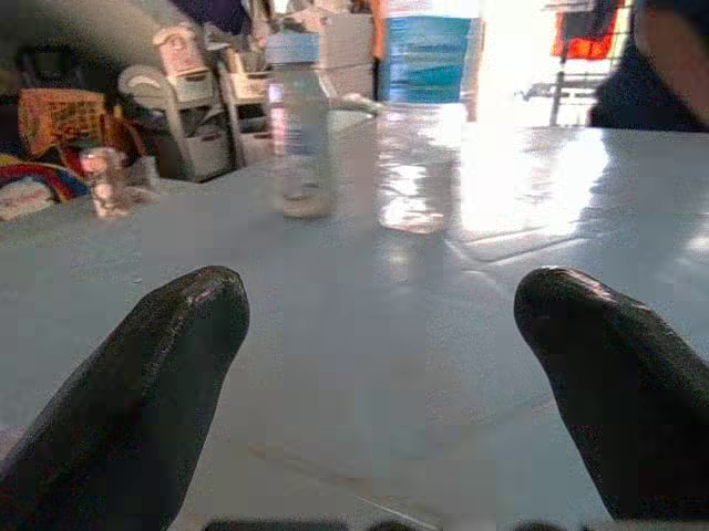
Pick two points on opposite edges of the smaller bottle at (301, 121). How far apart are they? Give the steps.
True span ≈ 4.4 cm
Edges: (270, 124), (327, 119)
Span in the image = √((327 − 270)² + (124 − 119)²) = 57 px
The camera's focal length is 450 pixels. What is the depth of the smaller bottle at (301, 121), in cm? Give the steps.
Distance from the camera = focal length × true span ÷ span in the image = 450 × 4.4 ÷ 57 = 34.7 cm
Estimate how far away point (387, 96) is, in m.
0.293
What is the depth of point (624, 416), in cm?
6.9
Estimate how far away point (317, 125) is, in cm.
34.3
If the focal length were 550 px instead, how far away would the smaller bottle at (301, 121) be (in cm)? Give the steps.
Distance from the camera = focal length × true span ÷ span in the image = 550 × 4.4 ÷ 57 = 42.5 cm
